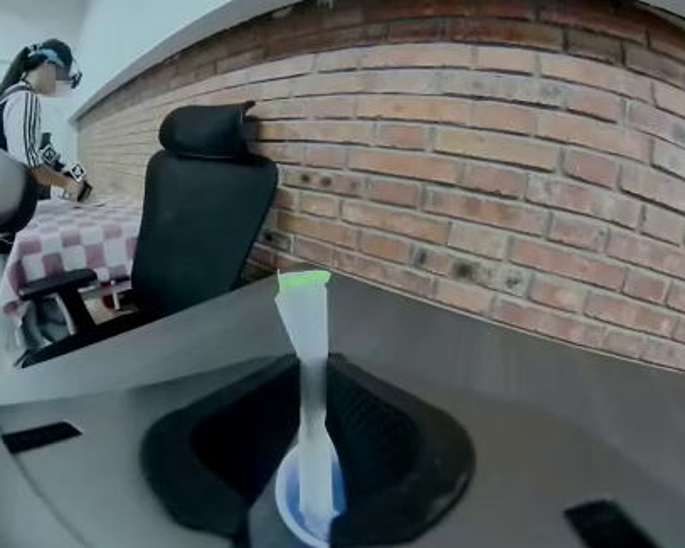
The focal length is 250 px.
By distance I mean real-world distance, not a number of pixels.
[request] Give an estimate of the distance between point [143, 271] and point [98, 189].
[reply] 1.686 metres.
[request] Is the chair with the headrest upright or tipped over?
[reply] Upright
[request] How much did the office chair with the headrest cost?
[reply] Can't tell from the photo
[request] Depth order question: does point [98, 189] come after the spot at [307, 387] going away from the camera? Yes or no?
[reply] Yes.
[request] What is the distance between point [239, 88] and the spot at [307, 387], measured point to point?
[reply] 0.793 metres.
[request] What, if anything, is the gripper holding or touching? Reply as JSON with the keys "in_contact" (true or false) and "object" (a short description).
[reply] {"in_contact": true, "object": "whitish translucent strip-like item with a bright green end"}
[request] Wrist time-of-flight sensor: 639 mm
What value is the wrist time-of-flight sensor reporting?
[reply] 639 mm
